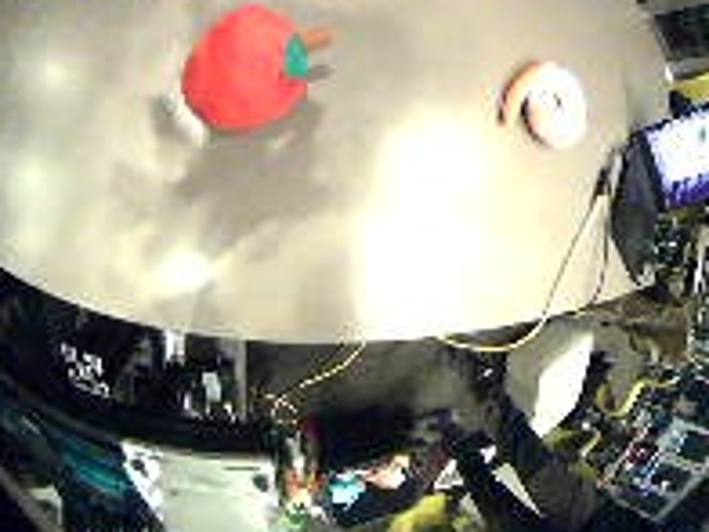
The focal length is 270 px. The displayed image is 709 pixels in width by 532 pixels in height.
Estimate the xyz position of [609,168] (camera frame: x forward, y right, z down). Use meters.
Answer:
(0.335, 0.463, -0.150)

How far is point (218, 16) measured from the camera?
14.7 centimetres

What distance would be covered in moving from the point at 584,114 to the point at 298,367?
1148mm

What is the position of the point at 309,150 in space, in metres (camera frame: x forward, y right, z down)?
(0.205, -0.039, -0.091)

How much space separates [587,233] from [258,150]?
1.677 ft

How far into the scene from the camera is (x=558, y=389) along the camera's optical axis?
115.8cm

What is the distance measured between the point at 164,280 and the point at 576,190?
1.747ft

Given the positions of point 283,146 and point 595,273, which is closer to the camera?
point 283,146

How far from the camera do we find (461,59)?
213 mm

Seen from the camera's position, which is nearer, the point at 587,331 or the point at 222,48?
the point at 222,48

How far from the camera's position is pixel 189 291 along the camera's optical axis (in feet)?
0.694

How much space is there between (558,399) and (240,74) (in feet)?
5.908

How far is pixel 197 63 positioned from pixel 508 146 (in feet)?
1.030

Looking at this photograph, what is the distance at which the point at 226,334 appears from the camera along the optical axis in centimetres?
23.1

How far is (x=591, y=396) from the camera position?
1.684 meters

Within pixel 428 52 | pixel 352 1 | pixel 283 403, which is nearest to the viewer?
pixel 352 1

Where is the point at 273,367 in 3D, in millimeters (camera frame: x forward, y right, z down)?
(1039, -313, 394)

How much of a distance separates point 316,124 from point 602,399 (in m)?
3.430

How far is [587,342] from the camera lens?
1.158 m

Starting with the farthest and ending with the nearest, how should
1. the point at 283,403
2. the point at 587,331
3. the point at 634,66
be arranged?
the point at 587,331 → the point at 283,403 → the point at 634,66

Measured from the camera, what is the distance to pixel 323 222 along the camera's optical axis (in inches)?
8.93

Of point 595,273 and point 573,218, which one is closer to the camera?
point 573,218

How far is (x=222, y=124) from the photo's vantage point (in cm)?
15.1
